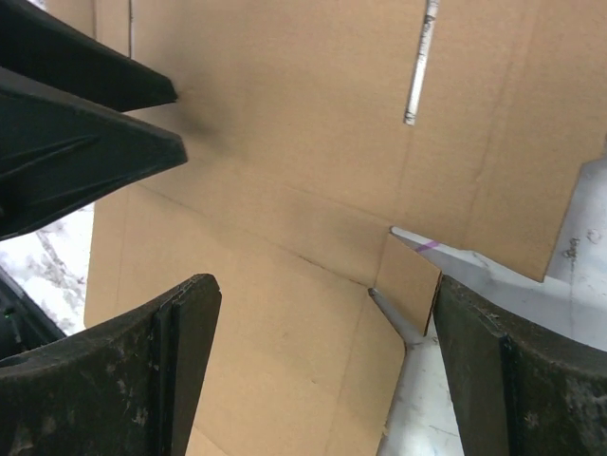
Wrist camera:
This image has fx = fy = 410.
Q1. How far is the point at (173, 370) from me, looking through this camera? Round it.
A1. Around 0.11 meters

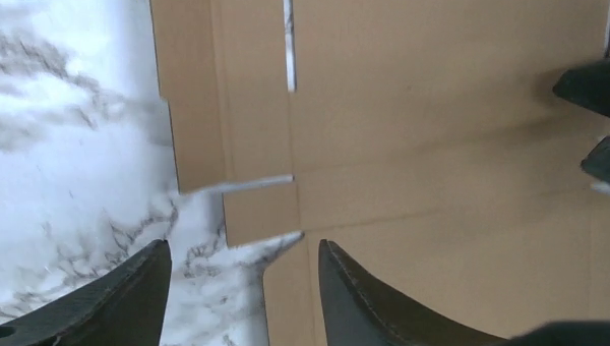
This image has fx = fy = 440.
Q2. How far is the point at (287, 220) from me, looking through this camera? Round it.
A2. Around 0.22 meters

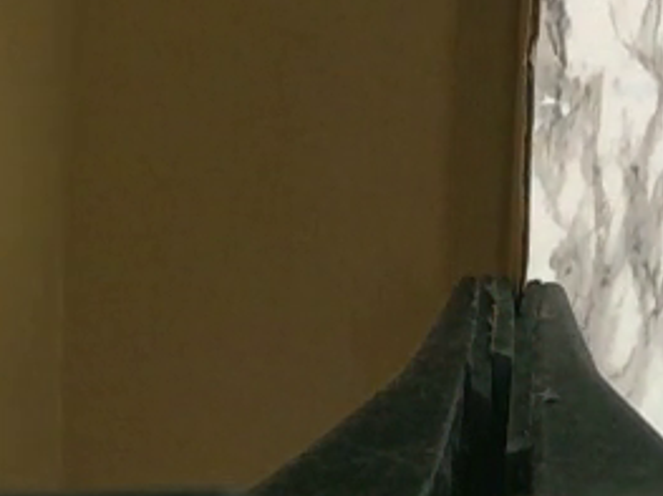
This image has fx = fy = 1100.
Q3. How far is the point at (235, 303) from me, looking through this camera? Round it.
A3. Around 0.21 meters

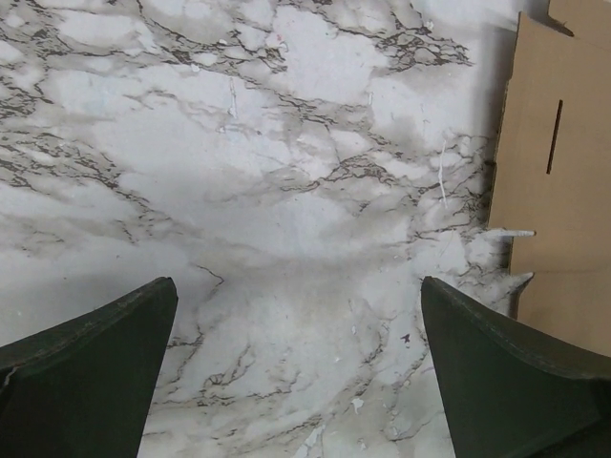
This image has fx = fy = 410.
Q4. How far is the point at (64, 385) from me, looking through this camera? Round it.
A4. Around 0.08 meters

